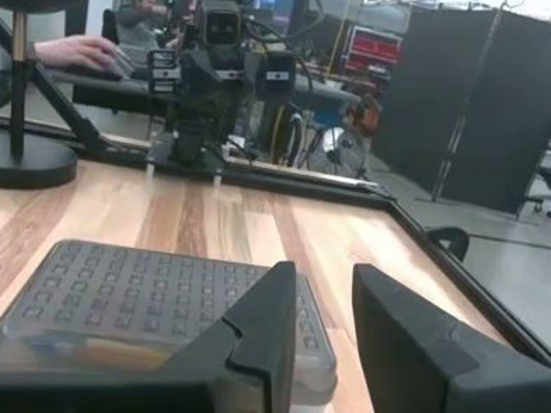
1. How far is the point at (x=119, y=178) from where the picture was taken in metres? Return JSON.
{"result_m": 0.68}
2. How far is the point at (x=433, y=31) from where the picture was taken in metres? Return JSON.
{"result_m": 4.19}
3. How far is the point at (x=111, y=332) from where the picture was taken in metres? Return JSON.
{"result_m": 0.27}
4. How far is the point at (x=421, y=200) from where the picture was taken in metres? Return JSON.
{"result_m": 4.16}
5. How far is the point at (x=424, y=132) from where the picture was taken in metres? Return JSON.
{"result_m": 4.24}
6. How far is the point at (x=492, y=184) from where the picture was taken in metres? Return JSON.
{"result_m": 4.13}
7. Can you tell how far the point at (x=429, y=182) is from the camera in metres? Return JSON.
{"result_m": 4.20}
